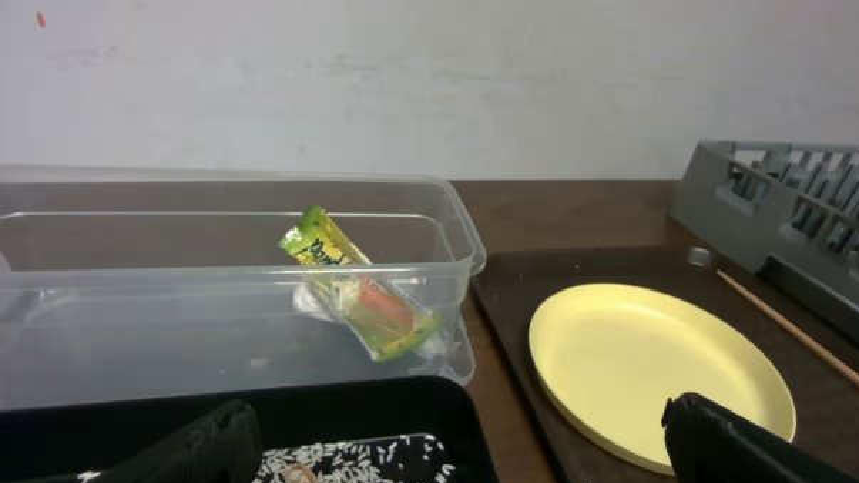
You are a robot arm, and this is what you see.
displacement to the black tray near (67,440), fingertip origin, gripper axes
(in meters) Digits only. Positive means left and up and forward.
+0.195, -0.111, +0.094
What's the hand-relative offset to the brown tray near (852,435) in meters? Digits only. Positive means left and up and forward.
-0.275, -0.181, +0.163
How far ahead along the tool axis is the plate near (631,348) from the TCP in meters? Digits only.
0.229
How far do the fingertips need to slide left or right to match up with the plate in meters? Digits only. Positive means left.
-0.138
